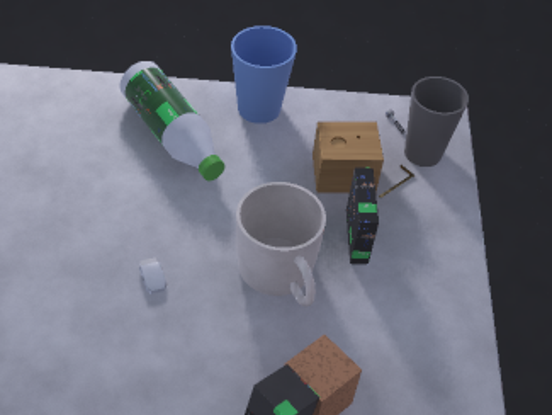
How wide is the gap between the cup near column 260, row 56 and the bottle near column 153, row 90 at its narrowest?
6.3 cm
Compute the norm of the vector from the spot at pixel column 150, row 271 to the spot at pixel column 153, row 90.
24.9 cm
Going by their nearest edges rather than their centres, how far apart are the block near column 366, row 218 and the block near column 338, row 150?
2.8 cm
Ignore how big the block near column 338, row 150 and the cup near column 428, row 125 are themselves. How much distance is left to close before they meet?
3.9 cm
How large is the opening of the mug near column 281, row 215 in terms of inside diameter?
8.7 cm
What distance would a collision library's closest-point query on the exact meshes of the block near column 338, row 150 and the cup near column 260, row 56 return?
7.0 cm
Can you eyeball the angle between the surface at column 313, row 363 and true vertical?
90°
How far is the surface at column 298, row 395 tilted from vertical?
79°
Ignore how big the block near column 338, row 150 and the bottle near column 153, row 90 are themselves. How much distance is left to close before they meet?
11.2 cm
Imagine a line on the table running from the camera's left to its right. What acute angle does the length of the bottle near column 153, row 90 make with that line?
56°
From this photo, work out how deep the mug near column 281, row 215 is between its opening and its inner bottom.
8.6 cm
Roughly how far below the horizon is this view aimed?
49°
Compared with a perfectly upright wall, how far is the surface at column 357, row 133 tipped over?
90°
